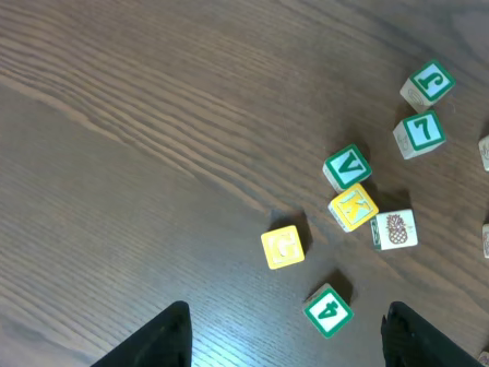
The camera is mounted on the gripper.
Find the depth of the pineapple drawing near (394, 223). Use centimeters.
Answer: It's 29.0cm away.
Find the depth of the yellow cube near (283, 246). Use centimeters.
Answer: It's 29.2cm away.
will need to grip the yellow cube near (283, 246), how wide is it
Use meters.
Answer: Probably around 0.030m.
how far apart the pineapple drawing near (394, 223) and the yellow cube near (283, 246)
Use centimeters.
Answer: Straight line: 9.3cm.
